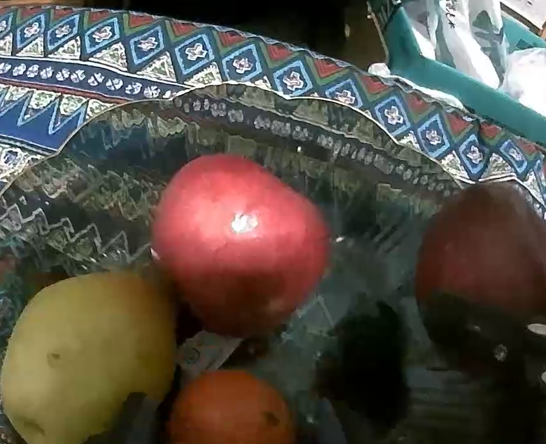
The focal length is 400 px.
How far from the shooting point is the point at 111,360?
108 millimetres

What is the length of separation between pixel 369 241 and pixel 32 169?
17.1cm

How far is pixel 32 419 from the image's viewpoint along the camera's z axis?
0.093m

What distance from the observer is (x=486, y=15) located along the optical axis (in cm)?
40.0

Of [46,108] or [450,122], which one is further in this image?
[450,122]

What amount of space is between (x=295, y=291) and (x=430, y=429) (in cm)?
10.3

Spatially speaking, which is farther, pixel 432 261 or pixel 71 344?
pixel 432 261

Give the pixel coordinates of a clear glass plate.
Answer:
(22, 185)

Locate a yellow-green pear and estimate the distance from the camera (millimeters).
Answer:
[86,360], 104 millimeters

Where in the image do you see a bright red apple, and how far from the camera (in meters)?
(239, 241), 0.131 meters

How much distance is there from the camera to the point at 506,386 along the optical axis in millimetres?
82

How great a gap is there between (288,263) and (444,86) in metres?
0.361

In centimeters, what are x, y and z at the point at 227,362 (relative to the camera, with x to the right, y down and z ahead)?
(-2.0, 6.3, 17.0)

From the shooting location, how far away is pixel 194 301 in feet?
0.463

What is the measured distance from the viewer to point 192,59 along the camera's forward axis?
0.853 ft

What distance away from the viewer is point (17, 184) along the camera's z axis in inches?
5.91

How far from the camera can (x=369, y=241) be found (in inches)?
8.21

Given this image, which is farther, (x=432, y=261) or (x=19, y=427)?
(x=432, y=261)

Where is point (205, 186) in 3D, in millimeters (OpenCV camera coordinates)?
(-23, -13, 138)

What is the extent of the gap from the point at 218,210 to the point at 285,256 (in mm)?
28

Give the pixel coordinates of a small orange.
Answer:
[229, 429]
